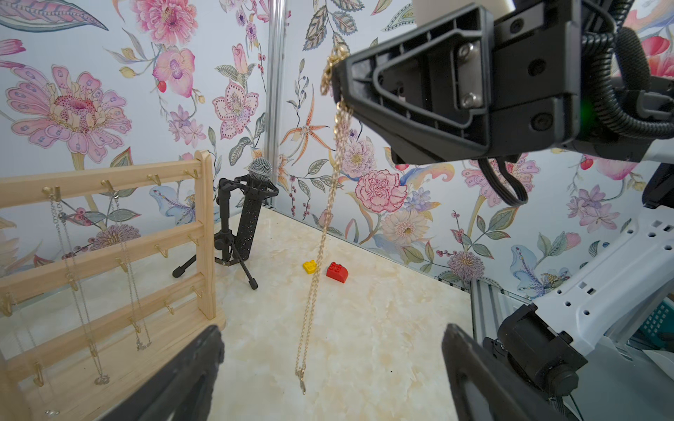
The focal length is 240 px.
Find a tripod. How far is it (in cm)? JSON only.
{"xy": [235, 244], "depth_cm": 55.5}
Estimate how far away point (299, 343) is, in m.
0.413
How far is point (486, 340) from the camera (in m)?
0.470
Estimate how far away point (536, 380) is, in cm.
31.0
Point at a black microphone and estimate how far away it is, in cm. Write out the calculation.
Location: (260, 167)
Edge pixels: (238, 252), (263, 158)
Span in pixels = √((263 − 238)² + (252 − 158)²) = 97 px
Physical span ≈ 21.4 cm
Depth = focal length × physical span ÷ span in pixels = 240 × 21.4 ÷ 97 = 52.9 cm
